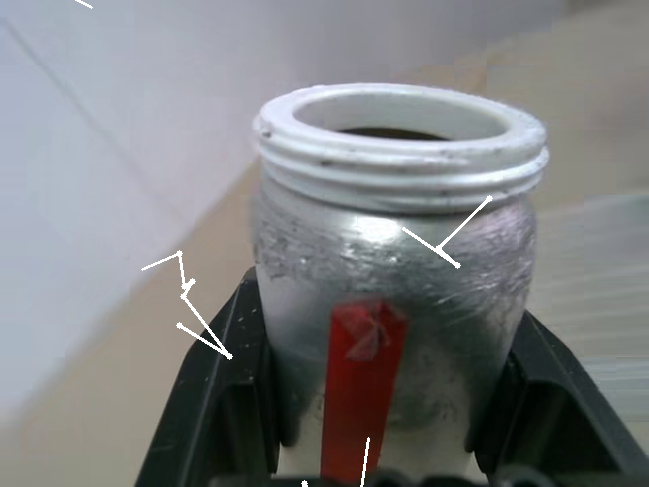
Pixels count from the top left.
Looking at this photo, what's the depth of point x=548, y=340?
~67 millimetres
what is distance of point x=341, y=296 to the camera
~55 millimetres
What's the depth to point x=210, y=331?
~67 millimetres
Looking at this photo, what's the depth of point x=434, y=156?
~50 millimetres
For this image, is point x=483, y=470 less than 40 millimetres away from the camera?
no
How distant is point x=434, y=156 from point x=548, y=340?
~40 millimetres
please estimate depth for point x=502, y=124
~62 millimetres
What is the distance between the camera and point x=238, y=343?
~64 millimetres
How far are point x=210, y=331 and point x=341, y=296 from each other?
~26 millimetres
